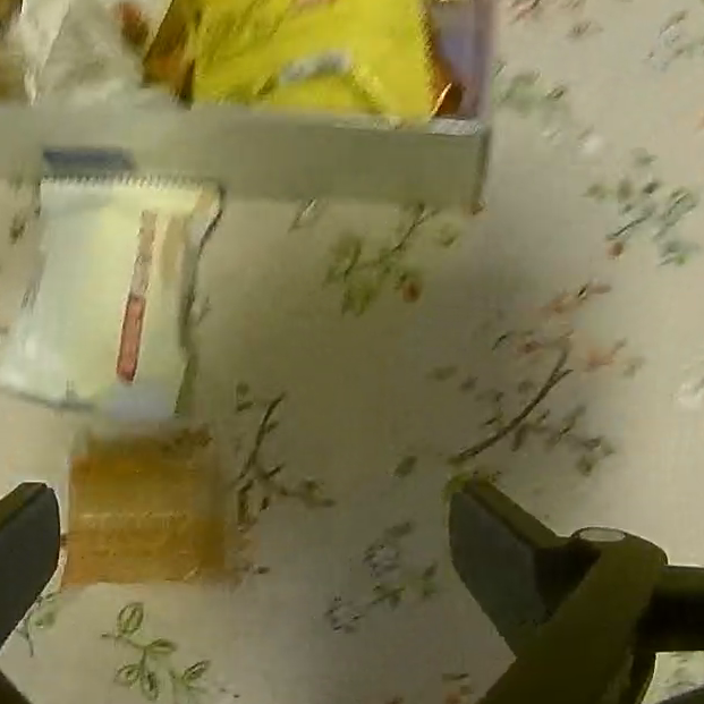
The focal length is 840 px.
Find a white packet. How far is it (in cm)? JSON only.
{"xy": [100, 331], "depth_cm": 25.7}
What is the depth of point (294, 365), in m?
0.252
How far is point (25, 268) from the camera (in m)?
0.284
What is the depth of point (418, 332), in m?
0.250
